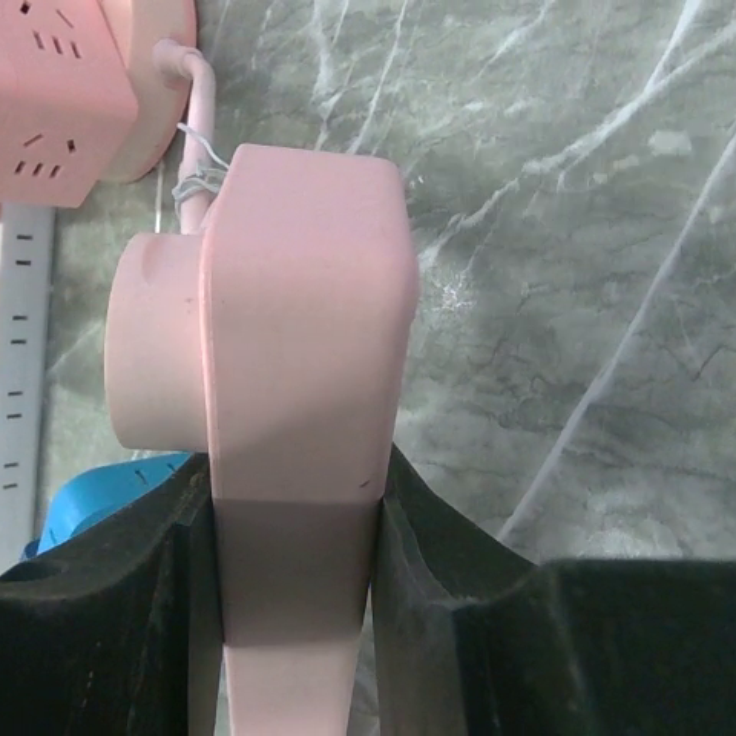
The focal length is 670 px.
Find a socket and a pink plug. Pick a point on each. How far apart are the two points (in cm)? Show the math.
Socket: pixel (49, 103), depth: about 21.8 cm
Pink plug: pixel (262, 307), depth: about 8.2 cm
Offset in the image plane: about 11.6 cm
Depth offset = 21.8 - 8.2 = 13.6 cm
Straight-line distance = sqrt(offset in the image plane^2 + depth offset^2) = sqrt(11.6^2 + 13.6^2) = 17.9 cm
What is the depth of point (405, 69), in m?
0.190
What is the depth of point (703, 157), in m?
0.139
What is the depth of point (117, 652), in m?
0.067
